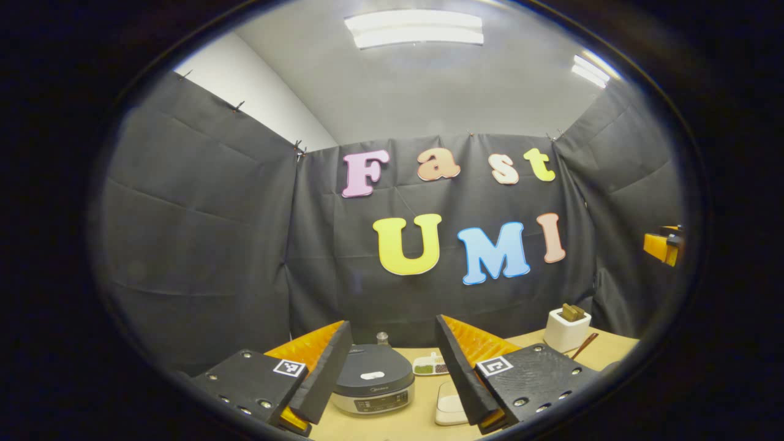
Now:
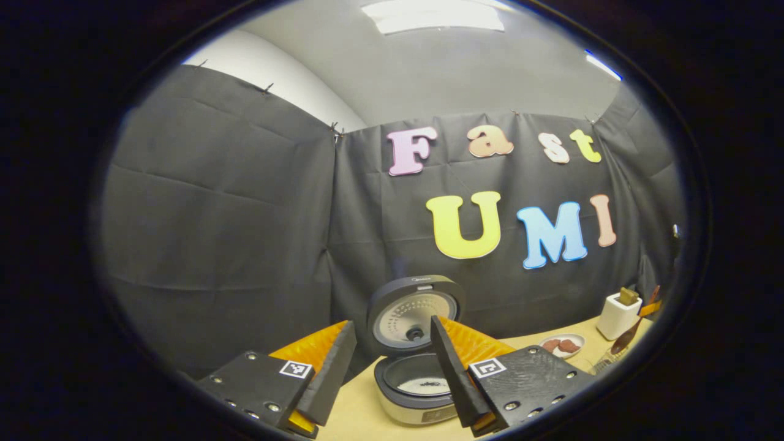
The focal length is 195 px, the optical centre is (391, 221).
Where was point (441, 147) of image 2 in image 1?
[391, 170]
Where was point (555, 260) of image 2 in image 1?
[495, 276]
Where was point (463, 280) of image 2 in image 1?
[405, 293]
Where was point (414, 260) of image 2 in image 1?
[361, 275]
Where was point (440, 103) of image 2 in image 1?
[405, 120]
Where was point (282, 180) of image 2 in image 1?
[246, 200]
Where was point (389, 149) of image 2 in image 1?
[344, 171]
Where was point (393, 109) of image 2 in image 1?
[360, 125]
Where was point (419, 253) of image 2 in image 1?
[365, 269]
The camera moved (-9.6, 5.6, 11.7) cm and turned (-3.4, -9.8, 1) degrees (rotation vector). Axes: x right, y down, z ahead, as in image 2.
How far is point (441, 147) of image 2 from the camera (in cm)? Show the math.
In image 1: (391, 170)
Lens distortion: too large to triangulate
Depth by eye: about 108.5 cm
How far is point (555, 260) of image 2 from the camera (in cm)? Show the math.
In image 1: (495, 276)
Lens distortion: too large to triangulate
Depth by eye: about 70.2 cm
